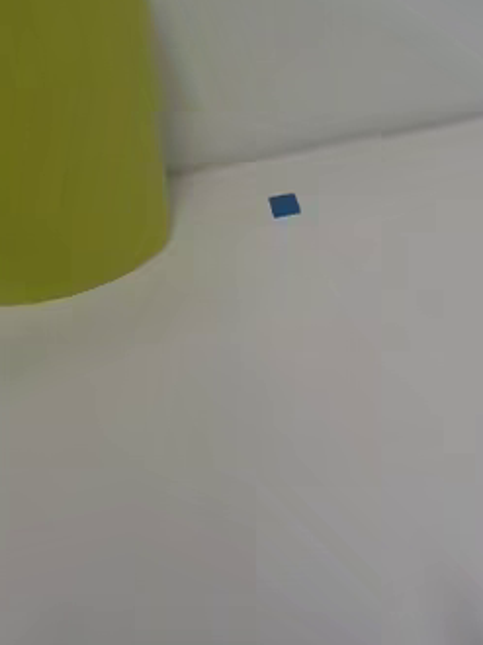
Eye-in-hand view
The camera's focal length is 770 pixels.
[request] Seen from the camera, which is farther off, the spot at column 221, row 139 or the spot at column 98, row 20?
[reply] spot at column 221, row 139
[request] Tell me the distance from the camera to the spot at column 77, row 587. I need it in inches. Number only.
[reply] 10.7
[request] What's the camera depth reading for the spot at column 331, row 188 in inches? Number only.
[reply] 21.2
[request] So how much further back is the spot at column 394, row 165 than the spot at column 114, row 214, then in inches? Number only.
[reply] 4.4
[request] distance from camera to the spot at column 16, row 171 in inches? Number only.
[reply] 16.2
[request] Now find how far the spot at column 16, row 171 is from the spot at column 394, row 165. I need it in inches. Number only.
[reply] 11.1
